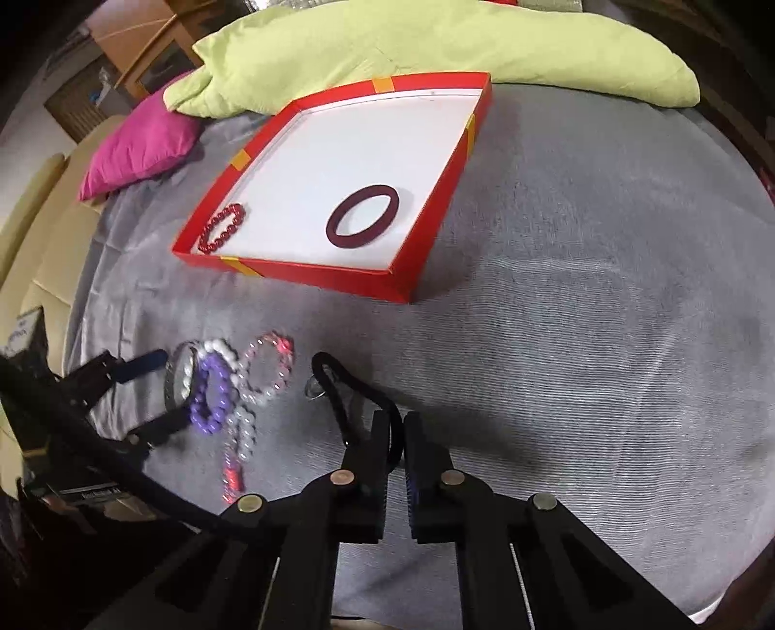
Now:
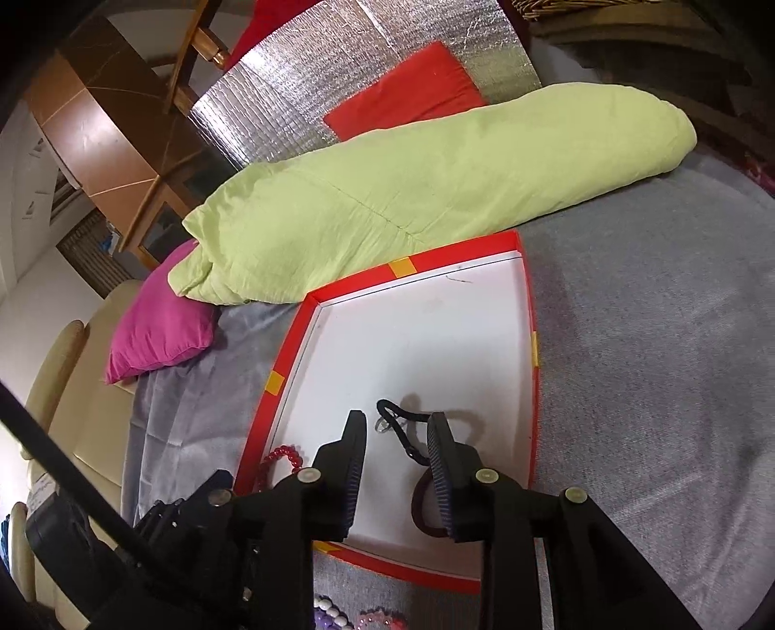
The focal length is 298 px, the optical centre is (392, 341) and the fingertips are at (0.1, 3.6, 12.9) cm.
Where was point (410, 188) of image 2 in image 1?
[411, 32]
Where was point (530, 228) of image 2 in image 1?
[506, 87]
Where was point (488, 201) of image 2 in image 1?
[474, 57]
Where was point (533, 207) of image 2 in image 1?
[512, 72]
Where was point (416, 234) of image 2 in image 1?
[404, 69]
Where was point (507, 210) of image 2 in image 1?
[489, 67]
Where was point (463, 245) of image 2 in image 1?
[440, 75]
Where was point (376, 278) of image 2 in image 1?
[357, 91]
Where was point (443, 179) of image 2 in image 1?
[442, 31]
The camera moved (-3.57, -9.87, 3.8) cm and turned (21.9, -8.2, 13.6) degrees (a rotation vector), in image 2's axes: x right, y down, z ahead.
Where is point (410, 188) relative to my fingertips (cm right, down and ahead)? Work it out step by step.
In image 1: (411, 32)
Lens distortion: too large to triangulate
Estimated depth ~ 30.1 cm
Right of the camera ~ 2.0 cm
Down from the camera ~ -17.1 cm
Offset = (right, down, depth) - fingertips = (2.0, -17.1, 30.1) - (0.1, 3.6, 12.9) = (1.9, -20.7, 17.2) cm
Would closing now pinch that exact spot? no
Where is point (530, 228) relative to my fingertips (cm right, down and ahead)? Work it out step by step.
In image 1: (506, 87)
Lens distortion: too large to triangulate
Estimated depth ~ 27.5 cm
Right of the camera ~ 14.6 cm
Down from the camera ~ -12.0 cm
Offset = (right, down, depth) - fingertips = (14.6, -12.0, 27.5) - (0.1, 3.6, 12.9) = (14.5, -15.6, 14.6) cm
Would closing now pinch that exact spot? no
